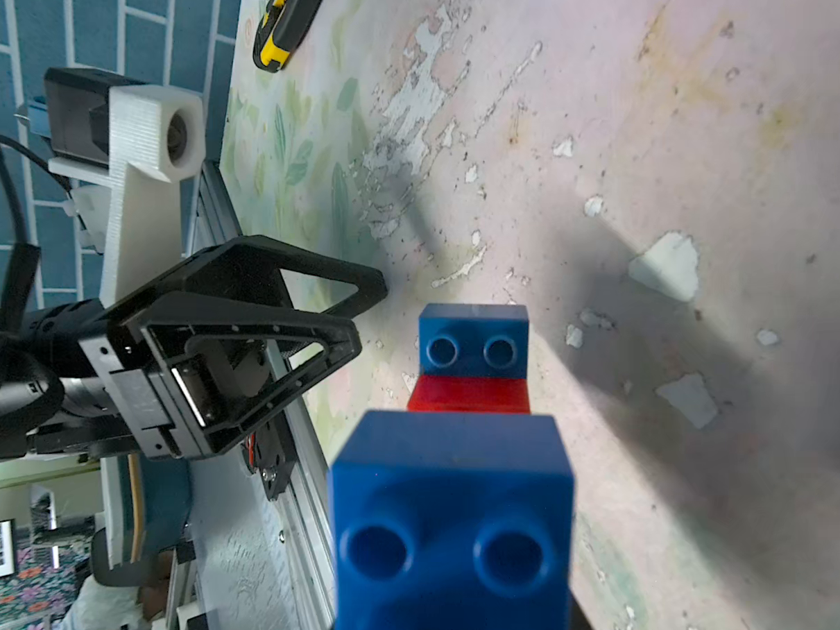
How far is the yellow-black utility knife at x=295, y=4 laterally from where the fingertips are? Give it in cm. left 9.9 cm
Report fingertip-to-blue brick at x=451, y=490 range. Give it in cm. roughly 4.4 cm
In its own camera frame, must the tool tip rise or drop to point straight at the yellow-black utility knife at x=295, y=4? up
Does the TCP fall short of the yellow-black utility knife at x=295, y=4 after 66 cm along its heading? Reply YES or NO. NO
